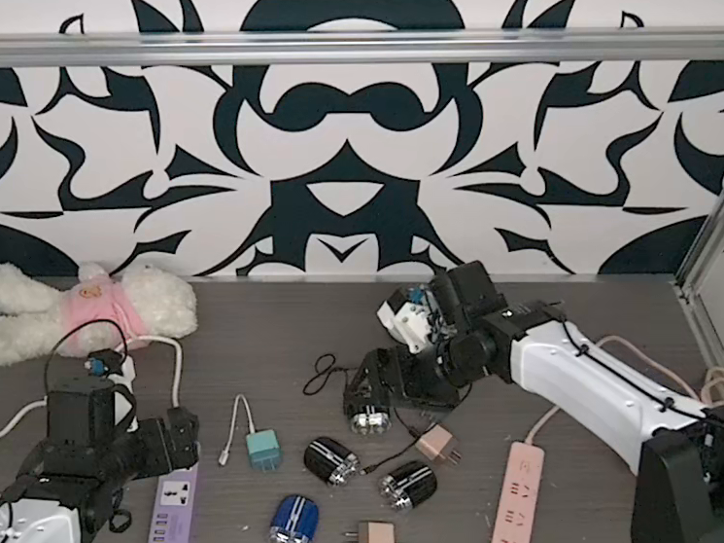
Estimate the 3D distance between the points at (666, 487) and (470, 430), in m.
0.494
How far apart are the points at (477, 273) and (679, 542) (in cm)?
34.5
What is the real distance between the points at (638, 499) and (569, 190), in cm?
69.7
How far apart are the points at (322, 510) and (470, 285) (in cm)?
36.2
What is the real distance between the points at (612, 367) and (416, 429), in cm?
41.0
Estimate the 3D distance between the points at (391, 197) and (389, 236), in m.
0.078
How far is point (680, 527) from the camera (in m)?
0.529
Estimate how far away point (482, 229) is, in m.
1.198
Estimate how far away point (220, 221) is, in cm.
117.1
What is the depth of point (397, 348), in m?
0.842
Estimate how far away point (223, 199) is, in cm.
114.6
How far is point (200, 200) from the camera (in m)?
1.153
